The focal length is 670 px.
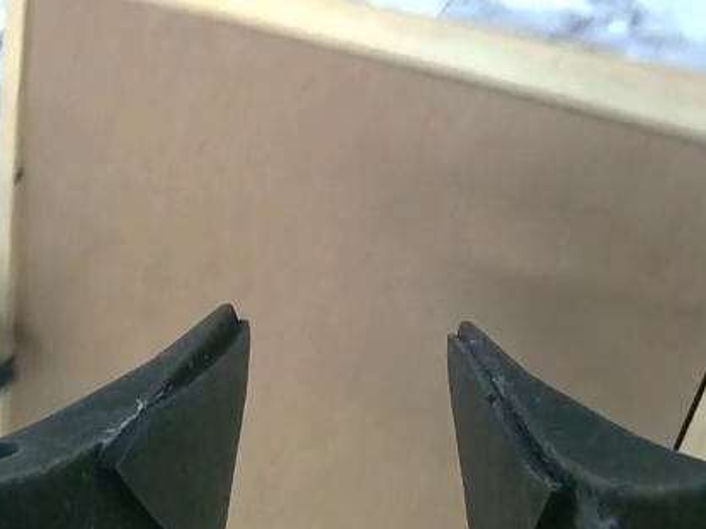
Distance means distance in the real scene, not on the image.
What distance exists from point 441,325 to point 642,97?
3.77 inches

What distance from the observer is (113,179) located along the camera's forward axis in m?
0.308

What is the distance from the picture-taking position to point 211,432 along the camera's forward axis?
0.124m

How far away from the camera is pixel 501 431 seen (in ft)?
0.288

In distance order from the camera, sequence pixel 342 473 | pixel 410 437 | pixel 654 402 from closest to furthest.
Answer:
pixel 654 402, pixel 410 437, pixel 342 473

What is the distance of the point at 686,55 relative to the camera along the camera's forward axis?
175 mm

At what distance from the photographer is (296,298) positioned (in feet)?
0.850

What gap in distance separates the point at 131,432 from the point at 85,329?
10.65 inches

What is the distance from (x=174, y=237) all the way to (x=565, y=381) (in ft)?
0.572

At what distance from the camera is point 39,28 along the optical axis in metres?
0.317

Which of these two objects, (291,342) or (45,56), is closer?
(291,342)

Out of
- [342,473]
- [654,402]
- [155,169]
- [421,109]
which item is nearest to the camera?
[654,402]

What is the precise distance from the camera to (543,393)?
10.0cm

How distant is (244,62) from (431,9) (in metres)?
0.080

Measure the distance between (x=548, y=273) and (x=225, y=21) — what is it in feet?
0.506

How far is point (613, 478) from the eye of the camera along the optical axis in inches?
2.52

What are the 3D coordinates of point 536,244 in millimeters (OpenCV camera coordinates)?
(57, -6, 206)

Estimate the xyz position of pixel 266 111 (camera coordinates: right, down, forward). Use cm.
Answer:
(-3.3, -5.8, 25.3)

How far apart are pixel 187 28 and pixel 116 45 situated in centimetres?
4.5

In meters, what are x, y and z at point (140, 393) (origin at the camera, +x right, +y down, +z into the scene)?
(-0.032, 0.019, 0.100)

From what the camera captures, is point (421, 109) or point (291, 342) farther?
point (291, 342)

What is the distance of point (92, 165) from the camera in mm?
313

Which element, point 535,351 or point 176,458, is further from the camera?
point 535,351
